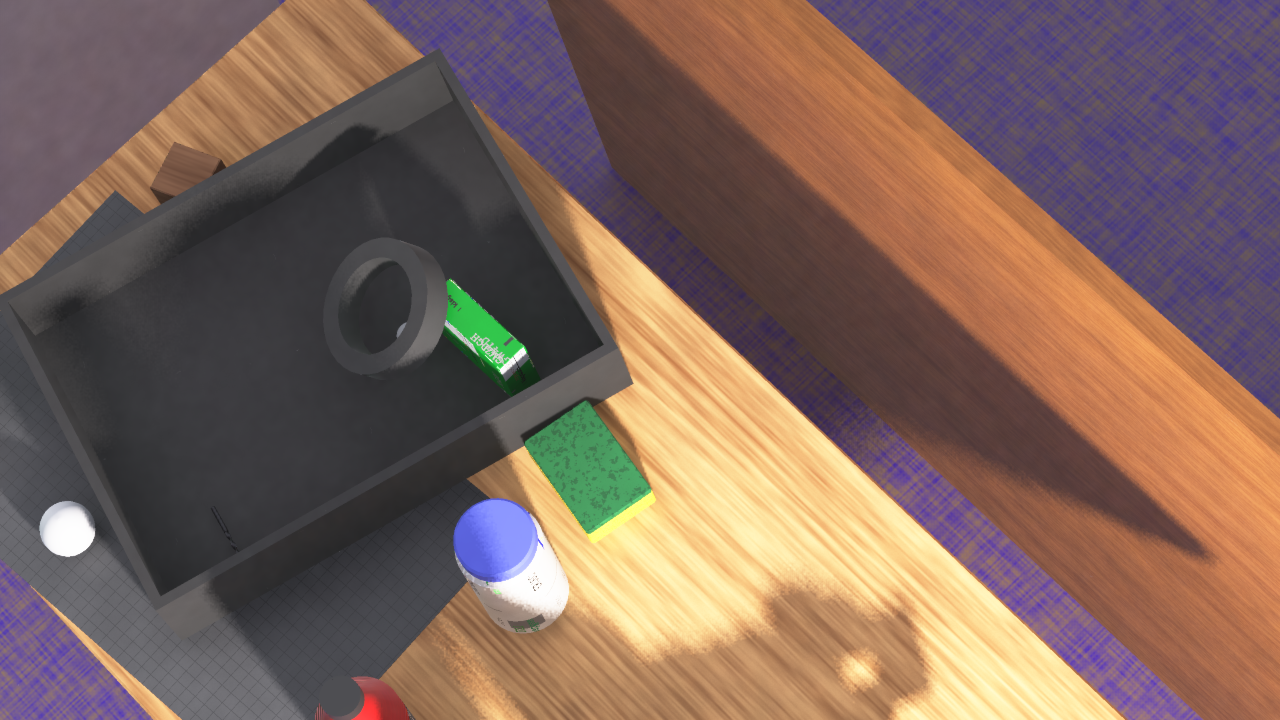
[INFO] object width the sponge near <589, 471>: 0.06 m.
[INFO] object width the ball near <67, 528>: 0.04 m.
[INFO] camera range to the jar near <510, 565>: 2.74 m.
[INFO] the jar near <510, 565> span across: 0.06 m.
